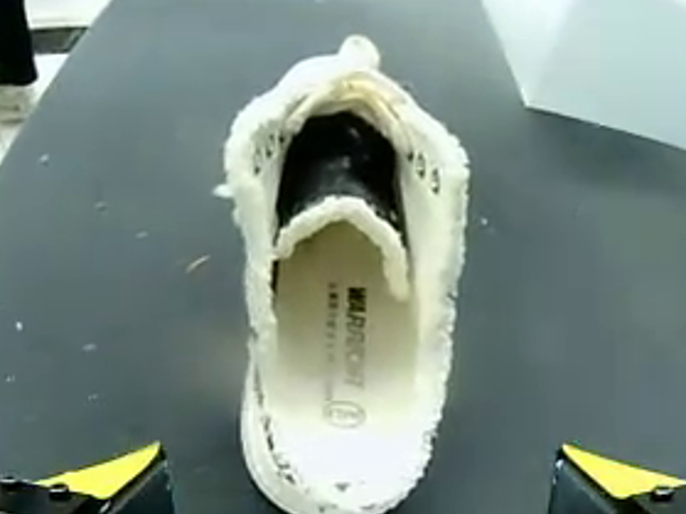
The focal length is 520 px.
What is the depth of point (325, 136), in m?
0.236
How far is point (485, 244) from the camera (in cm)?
30.4
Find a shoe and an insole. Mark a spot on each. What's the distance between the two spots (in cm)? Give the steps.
Shoe: pixel (345, 185), depth ≈ 20.7 cm
Insole: pixel (340, 392), depth ≈ 20.5 cm
Offset in the image plane ≈ 8.3 cm
Depth offset = 20.7 - 20.5 = 0.2 cm
Straight-line distance = √(offset in the image plane² + depth offset²) = √(8.3² + 0.2²) = 8.3 cm
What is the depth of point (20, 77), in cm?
116.9
